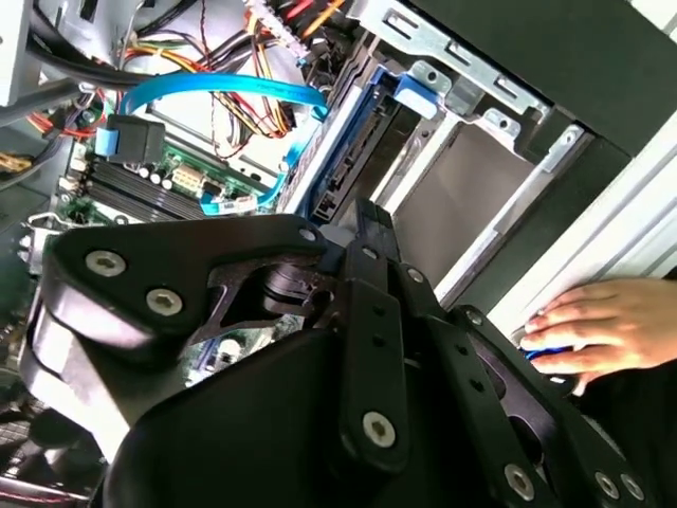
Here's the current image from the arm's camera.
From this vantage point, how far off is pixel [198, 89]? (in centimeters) About 18.5 cm from the camera.
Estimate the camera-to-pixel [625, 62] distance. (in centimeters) The camera is 14.5 cm from pixel [625, 62].
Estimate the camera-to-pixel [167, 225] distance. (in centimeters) Somewhere near 8.9 cm.
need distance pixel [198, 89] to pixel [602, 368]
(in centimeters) ~39.3 cm
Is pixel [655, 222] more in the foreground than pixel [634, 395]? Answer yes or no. yes
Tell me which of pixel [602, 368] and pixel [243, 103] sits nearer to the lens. Pixel [243, 103] is nearer the lens.
